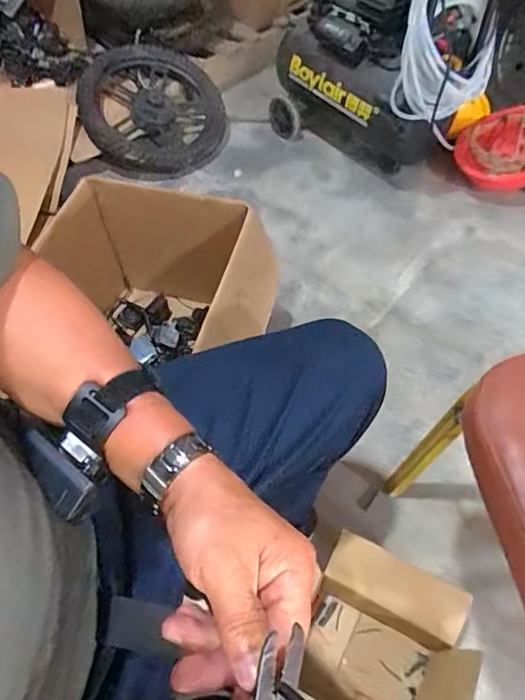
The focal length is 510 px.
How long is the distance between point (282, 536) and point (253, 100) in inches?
57.11

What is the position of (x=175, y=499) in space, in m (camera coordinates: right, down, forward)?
(-0.052, 0.090, 0.309)

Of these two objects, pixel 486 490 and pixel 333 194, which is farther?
pixel 333 194

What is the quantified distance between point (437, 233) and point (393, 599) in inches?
33.61

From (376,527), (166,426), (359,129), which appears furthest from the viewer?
(359,129)

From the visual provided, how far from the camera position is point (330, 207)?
128.7cm

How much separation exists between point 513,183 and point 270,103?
679mm

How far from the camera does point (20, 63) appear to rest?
1.386 m

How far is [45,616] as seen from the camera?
0.298 metres

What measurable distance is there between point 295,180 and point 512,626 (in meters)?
1.063

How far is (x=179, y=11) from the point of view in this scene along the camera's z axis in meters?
1.257

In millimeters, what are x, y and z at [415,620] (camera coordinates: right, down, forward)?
(207, 365, 691)

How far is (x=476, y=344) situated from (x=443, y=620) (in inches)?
21.38

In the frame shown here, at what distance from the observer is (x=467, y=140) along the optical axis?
4.187 feet

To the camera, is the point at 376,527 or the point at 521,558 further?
the point at 376,527

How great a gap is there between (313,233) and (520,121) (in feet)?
1.901

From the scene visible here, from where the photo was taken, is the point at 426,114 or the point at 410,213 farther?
the point at 410,213

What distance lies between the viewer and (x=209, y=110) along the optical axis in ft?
4.605

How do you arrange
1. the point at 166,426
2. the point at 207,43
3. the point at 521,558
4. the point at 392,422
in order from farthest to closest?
the point at 207,43 > the point at 392,422 > the point at 521,558 > the point at 166,426

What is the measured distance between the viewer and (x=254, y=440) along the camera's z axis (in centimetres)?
51.3

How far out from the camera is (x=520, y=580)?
0.444 metres

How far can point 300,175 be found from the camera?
133.0 cm

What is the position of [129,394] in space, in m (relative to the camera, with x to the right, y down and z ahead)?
(-0.087, 0.029, 0.337)
